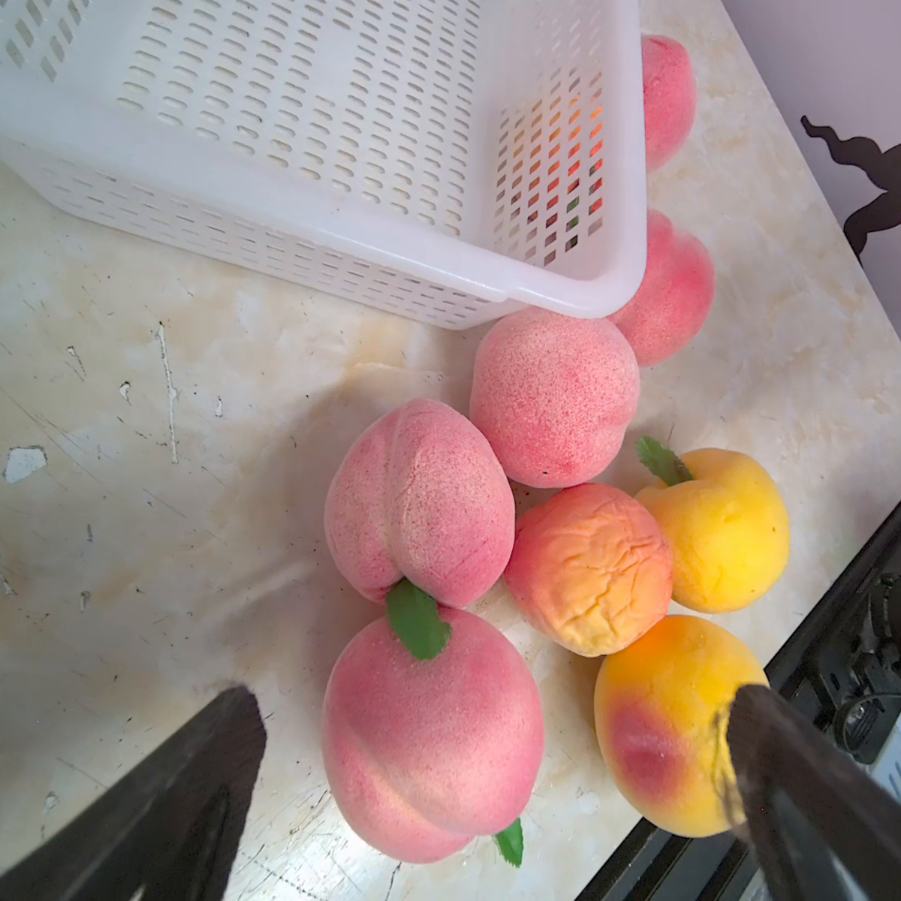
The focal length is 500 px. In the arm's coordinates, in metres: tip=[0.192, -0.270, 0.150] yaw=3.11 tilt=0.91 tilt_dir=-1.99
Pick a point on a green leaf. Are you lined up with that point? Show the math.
Green leaf: at (420, 630)
Spot straight below the gripper: (390, 684)
Gap right in the picture ~ 0.008 m
Gap up in the picture ~ 0.015 m
Picture right, in the arm's axes = (cos(yaw), sin(yaw)) = (cos(3.11), sin(3.11)) = (-1.000, 0.032)
Picture up, in the arm's axes = (-sin(yaw), cos(yaw)) = (-0.032, -1.000)
Move = gap right * picture right + gap up * picture up = 0.008 * (-1.000, 0.032) + 0.015 * (-0.032, -1.000) = (-0.008, -0.015) m
New position = tip + move = (0.192, -0.270) + (-0.008, -0.015) = (0.184, -0.285) m
Length of the move = sqrt((-0.008)**2 + (-0.015)**2) = 0.017 m
Lined up (within 0.02 m)? 0.017 < 0.02, so yes
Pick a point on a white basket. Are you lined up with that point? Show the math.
White basket: at (371, 148)
Spot straight below the gripper: (390, 684)
Gap right in the picture ~ -0.013 m
Gap up in the picture ~ 0.251 m
Picture right, in the arm's axes = (cos(yaw), sin(yaw)) = (cos(3.11), sin(3.11)) = (-1.000, 0.032)
Picture up, in the arm's axes = (-sin(yaw), cos(yaw)) = (-0.032, -1.000)
Move = gap right * picture right + gap up * picture up = -0.013 * (-1.000, 0.032) + 0.251 * (-0.032, -1.000) = (0.005, -0.251) m
New position = tip + move = (0.192, -0.270) + (0.005, -0.251) = (0.197, -0.521) m
Length of the move = sqrt(0.005**2 + (-0.251)**2) = 0.251 m
Lined up (within 0.02 m)? 0.251 >= 0.02, so no
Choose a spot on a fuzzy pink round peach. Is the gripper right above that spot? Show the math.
Fuzzy pink round peach: at (420, 498)
Spot straight below the gripper: (390, 684)
Gap right in the picture ~ 0.006 m
Gap up in the picture ~ 0.054 m
Picture right, in the arm's axes = (cos(yaw), sin(yaw)) = (cos(3.11), sin(3.11)) = (-1.000, 0.032)
Picture up, in the arm's axes = (-sin(yaw), cos(yaw)) = (-0.032, -1.000)
Move = gap right * picture right + gap up * picture up = 0.006 * (-1.000, 0.032) + 0.054 * (-0.032, -1.000) = (-0.008, -0.054) m
New position = tip + move = (0.192, -0.270) + (-0.008, -0.054) = (0.184, -0.324) m
Length of the move = sqrt((-0.008)**2 + (-0.054)**2) = 0.055 m
Lined up (within 0.02 m)? 0.055 >= 0.02, so no
